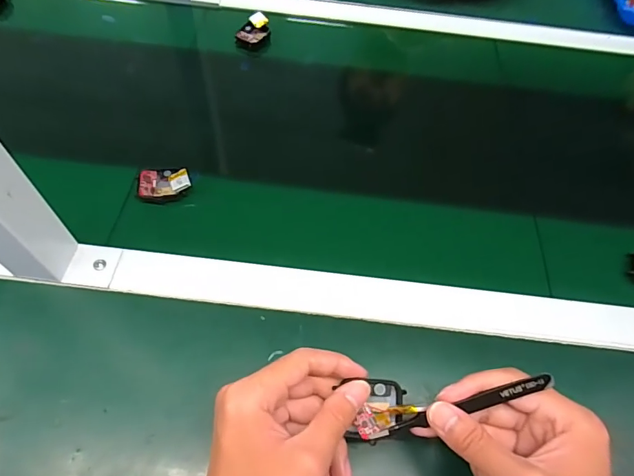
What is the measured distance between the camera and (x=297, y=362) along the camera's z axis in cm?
26.9

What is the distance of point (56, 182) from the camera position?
408mm

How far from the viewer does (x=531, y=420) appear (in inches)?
10.48

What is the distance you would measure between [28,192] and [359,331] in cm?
27.2

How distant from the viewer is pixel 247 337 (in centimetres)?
34.8

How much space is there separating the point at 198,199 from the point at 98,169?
0.359ft

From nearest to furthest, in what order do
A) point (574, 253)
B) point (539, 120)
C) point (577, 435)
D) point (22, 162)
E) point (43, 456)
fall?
1. point (577, 435)
2. point (43, 456)
3. point (22, 162)
4. point (574, 253)
5. point (539, 120)

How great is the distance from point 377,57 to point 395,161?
27.7cm

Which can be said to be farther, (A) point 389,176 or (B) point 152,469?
(A) point 389,176

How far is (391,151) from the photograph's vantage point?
1.179 m

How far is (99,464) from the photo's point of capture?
0.294 m

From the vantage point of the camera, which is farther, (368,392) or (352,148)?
(352,148)

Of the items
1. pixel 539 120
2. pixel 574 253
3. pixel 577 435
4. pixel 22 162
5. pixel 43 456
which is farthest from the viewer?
pixel 539 120

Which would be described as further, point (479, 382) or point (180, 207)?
point (180, 207)

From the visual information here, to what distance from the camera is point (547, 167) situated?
45.06 inches

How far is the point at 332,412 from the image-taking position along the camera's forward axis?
0.874ft

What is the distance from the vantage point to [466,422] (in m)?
0.260

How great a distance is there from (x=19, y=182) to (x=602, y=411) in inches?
18.36

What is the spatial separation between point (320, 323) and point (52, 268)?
22.4cm

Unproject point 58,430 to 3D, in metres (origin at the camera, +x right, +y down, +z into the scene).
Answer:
(-0.185, 0.138, 0.303)

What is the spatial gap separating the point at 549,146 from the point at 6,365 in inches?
48.86

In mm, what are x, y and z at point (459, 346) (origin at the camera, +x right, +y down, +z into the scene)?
(119, 91, 356)

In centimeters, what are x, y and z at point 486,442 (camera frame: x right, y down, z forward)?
(9.9, 12.0, 25.0)
